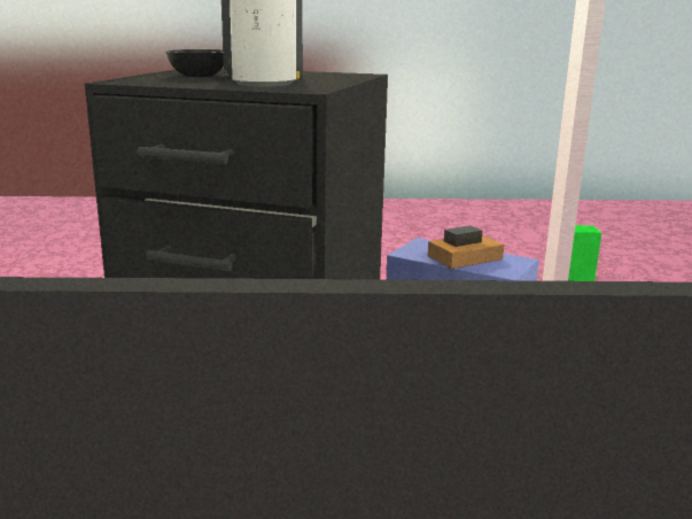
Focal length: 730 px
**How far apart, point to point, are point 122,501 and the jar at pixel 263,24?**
Straight line: 55.1 cm.

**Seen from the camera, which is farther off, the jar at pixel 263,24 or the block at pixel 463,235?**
Probably the block.

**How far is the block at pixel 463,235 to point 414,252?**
My estimate is 8.5 cm.

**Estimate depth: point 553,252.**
Depth: 272.3 cm.

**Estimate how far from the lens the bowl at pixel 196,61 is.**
Roughly 89.4 cm from the viewpoint.

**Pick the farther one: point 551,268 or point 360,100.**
Point 551,268 lies farther out.

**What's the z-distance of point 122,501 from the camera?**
40.9 cm.

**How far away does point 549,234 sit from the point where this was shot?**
Its depth is about 277.9 cm.

